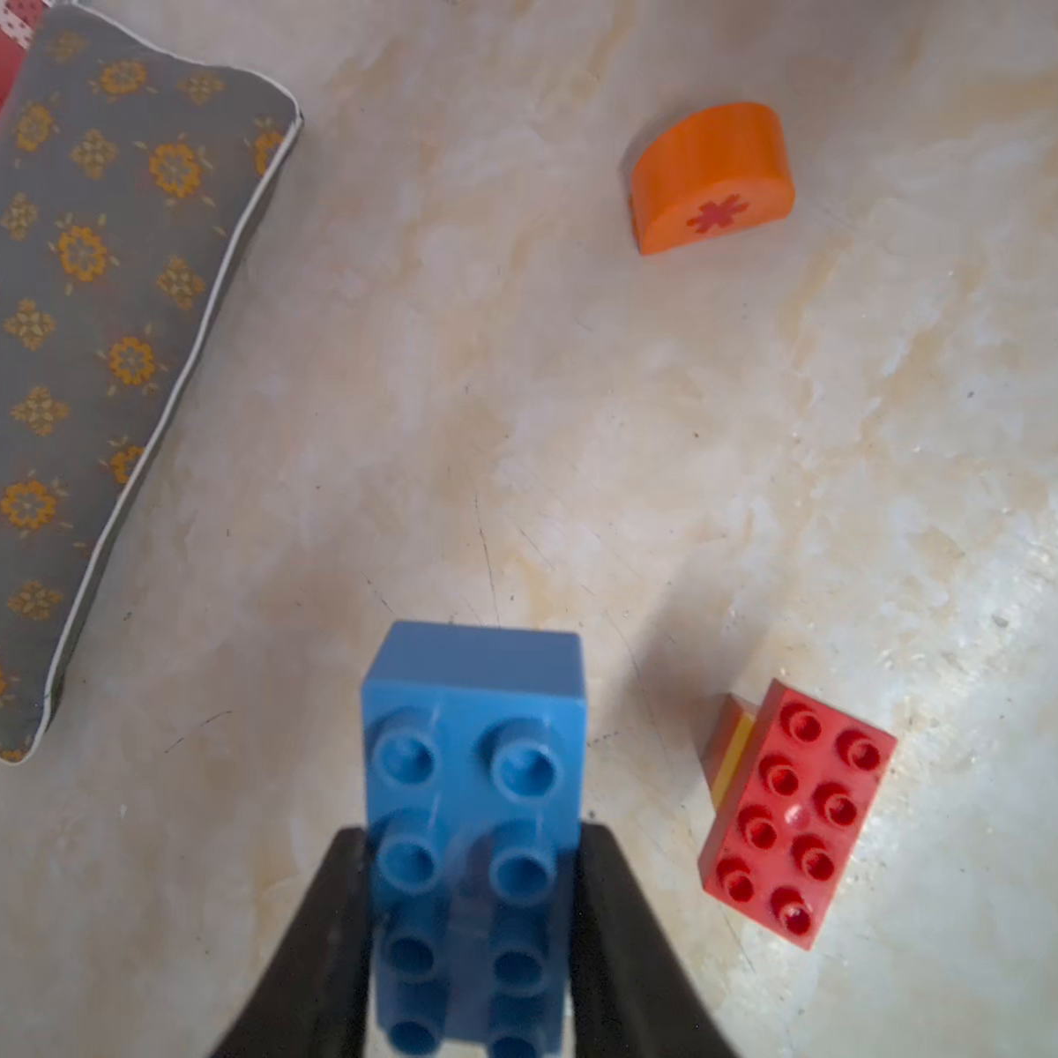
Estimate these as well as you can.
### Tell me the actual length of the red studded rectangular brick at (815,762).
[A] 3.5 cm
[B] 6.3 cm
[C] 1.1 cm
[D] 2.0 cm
[B]

